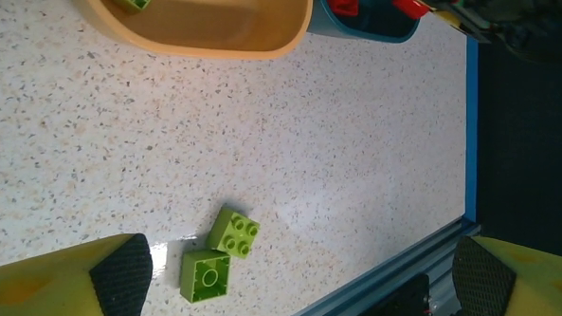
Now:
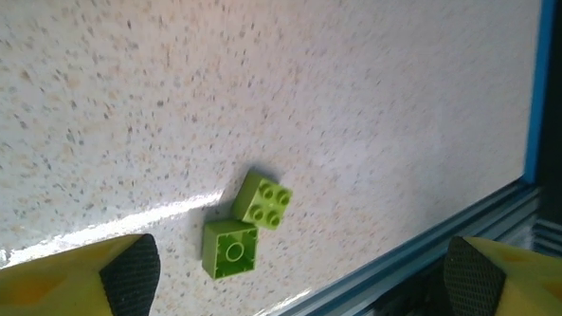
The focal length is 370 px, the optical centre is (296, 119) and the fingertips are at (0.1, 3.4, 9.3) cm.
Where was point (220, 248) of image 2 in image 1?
[198, 274]
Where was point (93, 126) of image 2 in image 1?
[93, 166]
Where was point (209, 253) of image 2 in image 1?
[188, 279]
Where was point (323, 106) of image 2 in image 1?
[285, 151]
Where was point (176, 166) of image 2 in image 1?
[160, 202]
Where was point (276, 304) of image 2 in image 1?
out of view
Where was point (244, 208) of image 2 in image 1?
[217, 238]
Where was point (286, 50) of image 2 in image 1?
[254, 104]
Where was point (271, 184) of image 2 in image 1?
[241, 217]
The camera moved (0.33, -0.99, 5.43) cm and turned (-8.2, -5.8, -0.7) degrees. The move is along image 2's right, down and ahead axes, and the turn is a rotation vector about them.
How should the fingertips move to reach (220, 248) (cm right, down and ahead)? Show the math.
In image 1: (198, 274)
Lens distortion: small
Corrected for the turn = (198, 274) rotated by (8.2, 5.8, 0.7) degrees = (239, 211)
Shift in y = 211 - 248 = -37 px
Pixels from centre = 211 - 119 = 92 px
Depth = (focal length * move down - pixels from centre * move ahead) / shift = (370 * (-0.99) - 92 * 5.43) / (-37) = (-366.3 - 499.56) / (-37) = -865.86 / (-37) = 23.4 cm
Right of the camera = (x - centre x) * depth / focal length = (220 - 296) * 23.4 / 370 = -4.8 cm
Down from the camera = (y - centre y) * depth / focal length = (248 - 119) * 23.4 / 370 = 8.2 cm
From the fingertips = (right, down, depth) - fingertips = (-4.8, 8.2, 23.4) - (0.1, 3.4, 9.3) = (-4.9, 4.8, 14.1) cm
Is that point where the fingertips would close? no
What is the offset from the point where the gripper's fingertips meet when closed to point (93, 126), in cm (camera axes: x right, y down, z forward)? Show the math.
In image 1: (93, 166)
Lens distortion: small
Corrected for the turn = (93, 166) rotated by (8.2, 5.8, 0.7) degrees = (140, 110)
Shift in x = 140 - 93 = 47 px
Pixels from centre = 140 - 296 = -156 px
Depth = (focal length * move right - pixels from centre * move ahead) / shift = (370 * 0.33 - (-156) * 5.43) / 47 = (122.1 - (-847.08)) / 47 = 969.18 / 47 = 20.6 cm
Right of the camera = (x - centre x) * depth / focal length = (93 - 296) * 20.6 / 370 = -11.3 cm
Down from the camera = (y - centre y) * depth / focal length = (126 - 119) * 20.6 / 370 = 0.4 cm
From the fingertips = (right, down, depth) - fingertips = (-11.3, 0.4, 20.6) - (0.1, 3.4, 9.3) = (-11.4, -3.0, 11.3) cm
Is that point where the fingertips would close? no
